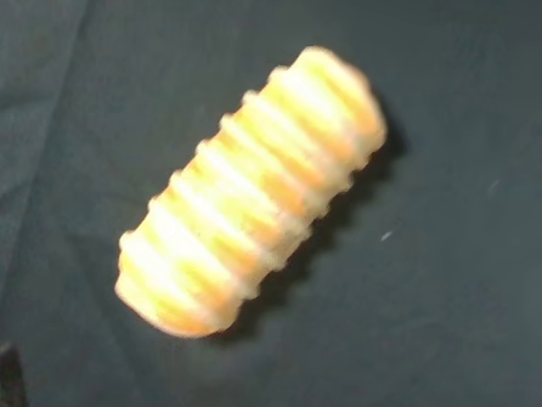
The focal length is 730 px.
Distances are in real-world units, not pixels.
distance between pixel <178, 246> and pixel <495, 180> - 15.3 cm.
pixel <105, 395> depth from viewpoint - 34.8 cm.
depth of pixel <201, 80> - 35.4 cm.
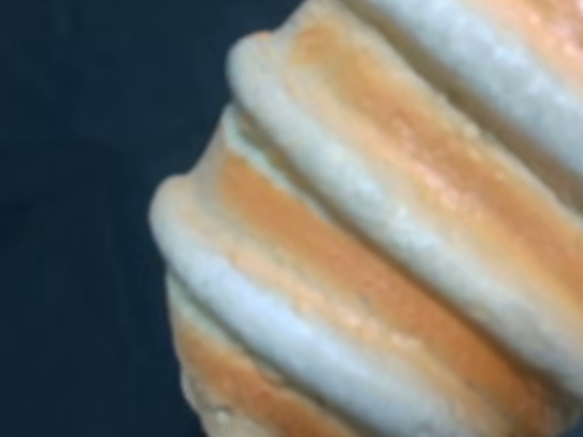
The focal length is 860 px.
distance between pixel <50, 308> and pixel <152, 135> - 7.6 cm.
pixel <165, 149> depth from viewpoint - 31.7 cm.
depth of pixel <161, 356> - 33.5 cm.
